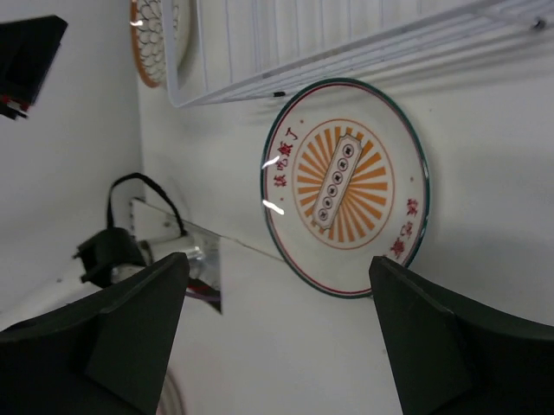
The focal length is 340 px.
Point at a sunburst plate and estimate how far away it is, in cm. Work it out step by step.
Pixel: (346, 186)
Opposite edges: (333, 79), (357, 297)
Apparent size = sqrt((357 - 333)^2 + (297 - 79)^2) = 219 px
Actual size ≈ 20.0 cm
Depth = focal length * actual size / apparent size = 340 * 20.0 / 219 = 31.1 cm
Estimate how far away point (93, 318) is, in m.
0.077
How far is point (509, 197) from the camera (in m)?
0.220
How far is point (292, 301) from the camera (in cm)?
39.7
